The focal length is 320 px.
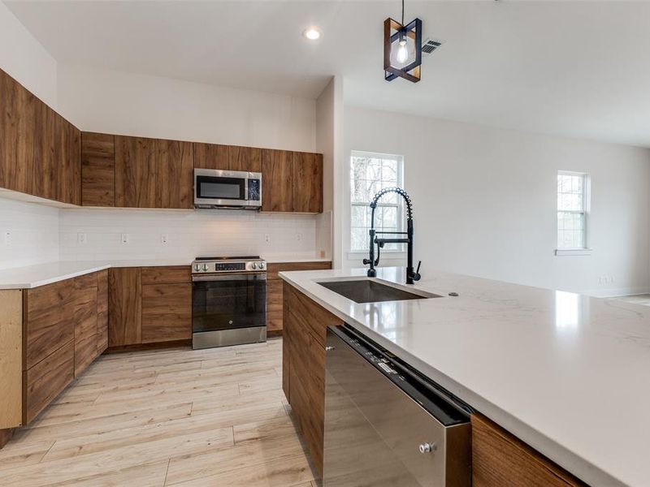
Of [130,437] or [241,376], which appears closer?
[130,437]

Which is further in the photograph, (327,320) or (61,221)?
(61,221)

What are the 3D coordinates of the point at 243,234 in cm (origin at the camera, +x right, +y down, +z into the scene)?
(-102, -11, 407)

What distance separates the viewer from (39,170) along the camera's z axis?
247 centimetres

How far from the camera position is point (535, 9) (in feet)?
8.65

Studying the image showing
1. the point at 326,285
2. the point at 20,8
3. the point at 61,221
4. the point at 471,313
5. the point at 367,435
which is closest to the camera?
the point at 367,435

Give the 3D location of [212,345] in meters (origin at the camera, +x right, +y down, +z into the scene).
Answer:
(-1.19, 1.08, 3.43)

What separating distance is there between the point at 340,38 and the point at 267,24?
2.21 ft

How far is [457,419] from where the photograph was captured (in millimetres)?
604

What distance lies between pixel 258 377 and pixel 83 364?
1.40 metres

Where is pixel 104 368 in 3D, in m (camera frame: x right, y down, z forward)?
(-1.98, 1.12, 2.91)

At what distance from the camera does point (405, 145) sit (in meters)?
4.98

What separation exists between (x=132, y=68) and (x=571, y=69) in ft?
15.9

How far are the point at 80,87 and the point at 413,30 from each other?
3658mm

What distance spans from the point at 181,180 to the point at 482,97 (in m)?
3.94

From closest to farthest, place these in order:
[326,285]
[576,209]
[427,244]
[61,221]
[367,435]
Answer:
[367,435] < [326,285] < [61,221] < [427,244] < [576,209]

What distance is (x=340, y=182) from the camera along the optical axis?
381cm

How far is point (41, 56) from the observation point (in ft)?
10.3

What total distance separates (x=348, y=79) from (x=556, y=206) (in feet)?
15.6

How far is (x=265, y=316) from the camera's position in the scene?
360 cm

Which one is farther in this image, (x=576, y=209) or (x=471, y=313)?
(x=576, y=209)

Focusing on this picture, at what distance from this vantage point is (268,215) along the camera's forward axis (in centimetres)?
416

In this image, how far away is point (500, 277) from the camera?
5.56m
